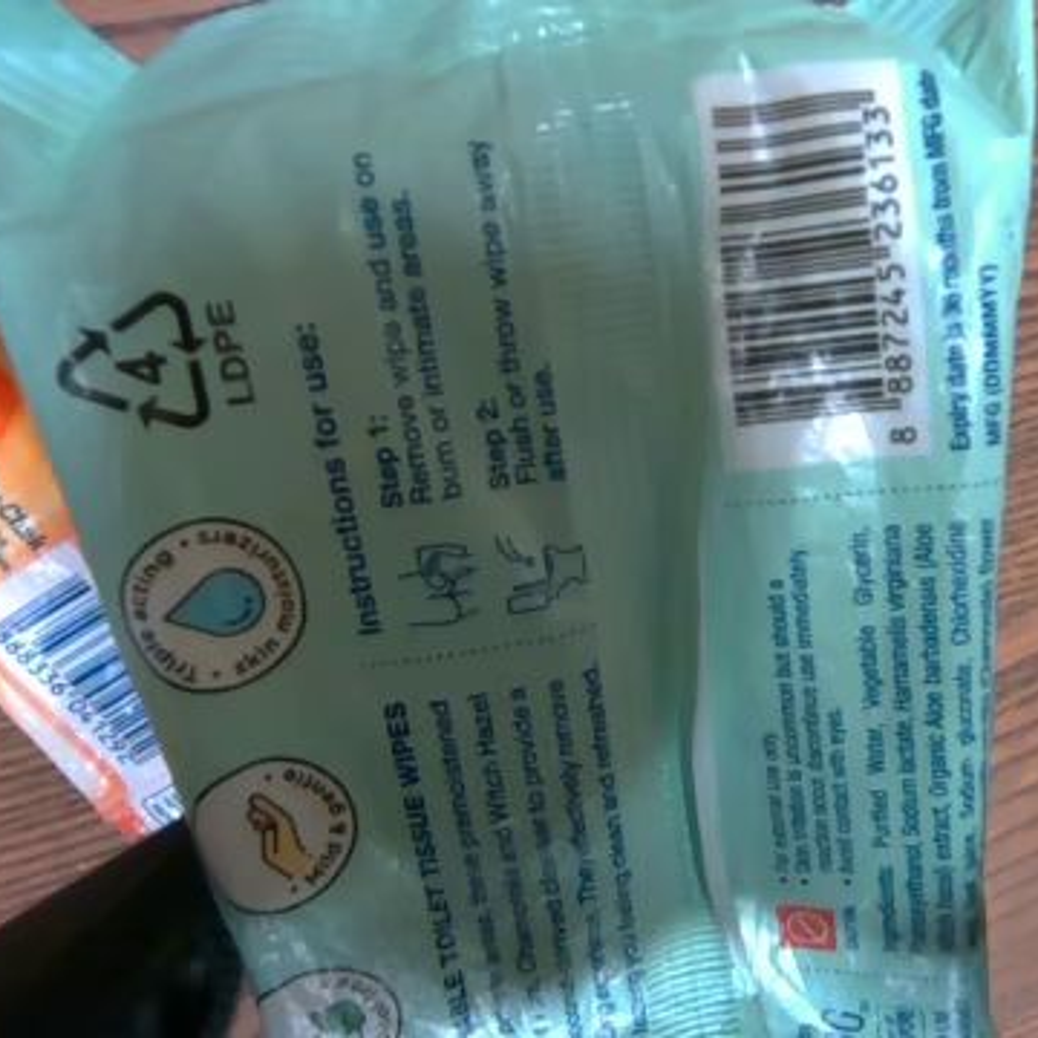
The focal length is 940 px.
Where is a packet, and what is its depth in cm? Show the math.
Position in the image: (500, 292)
Edge pixels: (76, 517), (999, 517)
Size in the image = 999 - 76 = 923 px
Real size: about 6.8 cm
Distance from the camera = focal length * real size / size in the image = 940 * 6.8 / 923 = 6.9 cm
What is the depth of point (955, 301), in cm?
7.0
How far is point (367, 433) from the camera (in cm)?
6.6
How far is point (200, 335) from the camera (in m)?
0.064
